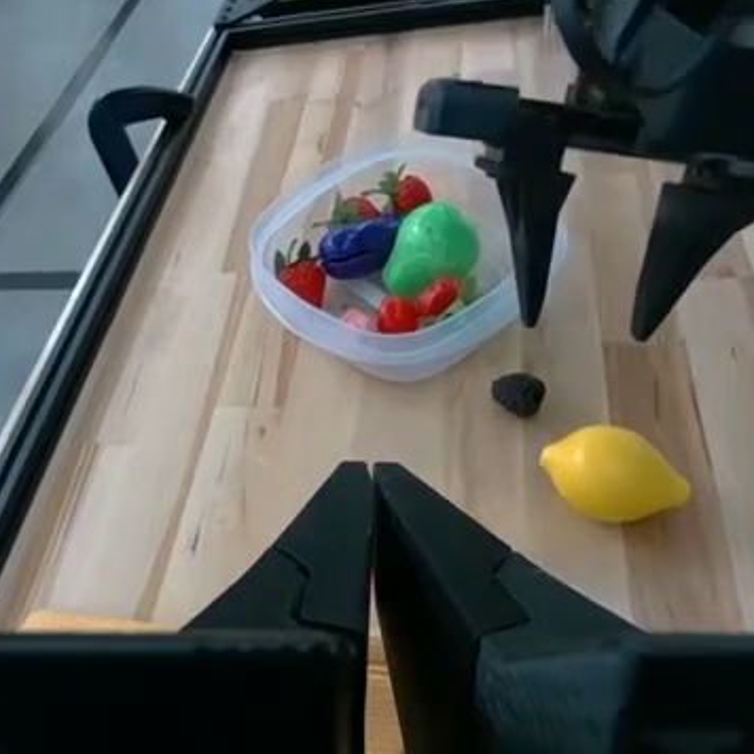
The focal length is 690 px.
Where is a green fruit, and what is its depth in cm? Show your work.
Position in the image: (433, 255)
Edges: (388, 261), (474, 231)
Size in pixels = √((474 − 388)² + (261 − 231)²) = 91 px
Real size ≈ 5.5 cm
Distance from the camera = focal length × real size ÷ size in pixels = 690 × 5.5 ÷ 91 = 41.7 cm
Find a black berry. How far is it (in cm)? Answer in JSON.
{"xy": [517, 390], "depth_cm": 36.9}
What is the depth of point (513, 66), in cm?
60.4
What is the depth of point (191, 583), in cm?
35.3
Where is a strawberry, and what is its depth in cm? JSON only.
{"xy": [301, 276], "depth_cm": 45.3}
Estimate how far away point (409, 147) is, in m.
0.53
